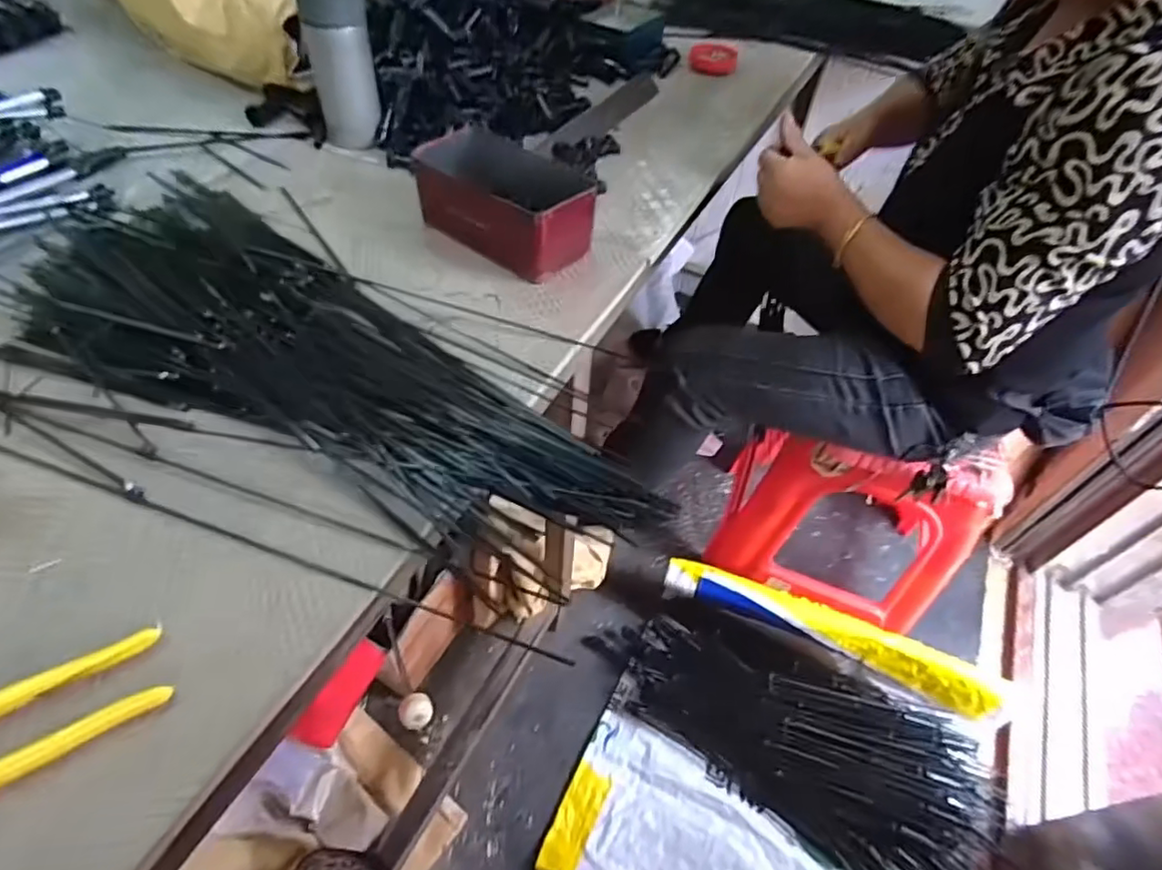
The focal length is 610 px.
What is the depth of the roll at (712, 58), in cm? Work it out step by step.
Endpoints: (687, 58), (737, 58)
True size ≈ 8.1 cm
Size in the image = 737 - 687 = 50 px
Depth = focal length * true size / size in the image = 610 * 8.1 / 50 = 98.8 cm
